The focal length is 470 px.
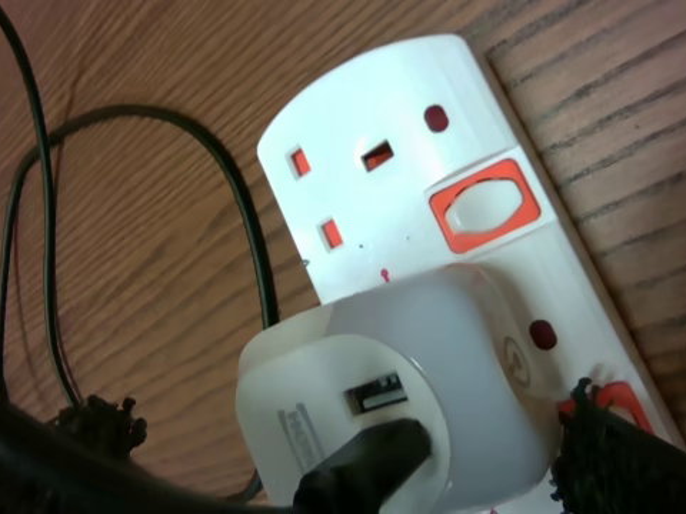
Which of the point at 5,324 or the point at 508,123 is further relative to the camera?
the point at 5,324

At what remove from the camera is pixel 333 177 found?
0.416 feet

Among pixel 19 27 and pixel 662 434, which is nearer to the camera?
pixel 662 434

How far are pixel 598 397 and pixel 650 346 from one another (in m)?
0.024

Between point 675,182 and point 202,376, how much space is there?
186 mm

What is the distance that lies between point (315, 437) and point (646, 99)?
107mm

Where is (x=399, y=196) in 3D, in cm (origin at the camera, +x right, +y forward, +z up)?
(1.4, 11.6, 1.5)

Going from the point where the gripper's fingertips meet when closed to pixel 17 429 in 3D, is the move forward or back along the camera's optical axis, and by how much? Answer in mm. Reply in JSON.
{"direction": "back", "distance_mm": 45}

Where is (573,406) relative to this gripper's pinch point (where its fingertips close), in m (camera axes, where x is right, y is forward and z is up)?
(0.049, 0.005, 0.002)

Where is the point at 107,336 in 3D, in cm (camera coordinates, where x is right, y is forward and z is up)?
(-12.3, 24.3, -4.2)

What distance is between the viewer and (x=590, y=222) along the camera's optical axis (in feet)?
0.379

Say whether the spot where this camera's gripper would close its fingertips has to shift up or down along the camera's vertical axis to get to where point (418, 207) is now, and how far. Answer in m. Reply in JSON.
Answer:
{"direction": "up", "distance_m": 0.047}

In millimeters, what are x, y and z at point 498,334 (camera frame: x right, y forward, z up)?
(28, 83, -14)

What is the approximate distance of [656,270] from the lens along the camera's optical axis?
10.9cm

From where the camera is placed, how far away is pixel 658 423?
101 mm

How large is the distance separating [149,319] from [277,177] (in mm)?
124

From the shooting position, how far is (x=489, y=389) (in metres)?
0.079

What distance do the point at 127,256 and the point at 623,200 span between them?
0.207 meters

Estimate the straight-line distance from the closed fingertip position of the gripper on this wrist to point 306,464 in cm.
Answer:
1.3

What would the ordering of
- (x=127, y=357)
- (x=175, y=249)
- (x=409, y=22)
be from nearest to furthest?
(x=409, y=22)
(x=175, y=249)
(x=127, y=357)

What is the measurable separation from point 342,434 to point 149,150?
166 mm

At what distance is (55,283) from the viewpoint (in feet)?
0.871

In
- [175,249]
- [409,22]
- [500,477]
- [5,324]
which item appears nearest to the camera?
[500,477]

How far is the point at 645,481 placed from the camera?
0.229 ft

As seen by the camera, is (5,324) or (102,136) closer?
(102,136)

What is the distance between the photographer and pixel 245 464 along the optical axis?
19.9cm

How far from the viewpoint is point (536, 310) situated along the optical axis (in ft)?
0.337
